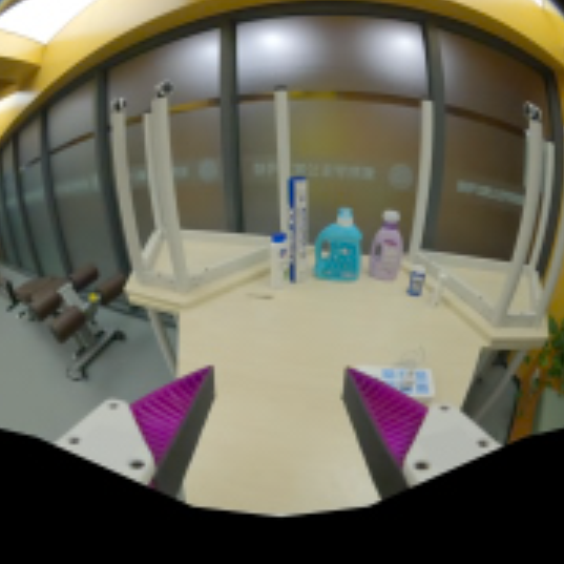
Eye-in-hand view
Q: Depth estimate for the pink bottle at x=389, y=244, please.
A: I'd estimate 98.7 cm.
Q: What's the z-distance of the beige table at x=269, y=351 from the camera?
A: Maybe 74.0 cm.
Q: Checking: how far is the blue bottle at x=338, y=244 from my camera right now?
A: Somewhere near 100.6 cm.
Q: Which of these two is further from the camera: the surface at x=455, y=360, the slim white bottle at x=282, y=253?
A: I'd go with the slim white bottle at x=282, y=253.
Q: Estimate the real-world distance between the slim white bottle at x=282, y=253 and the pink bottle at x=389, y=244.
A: About 40.9 cm, straight-line.
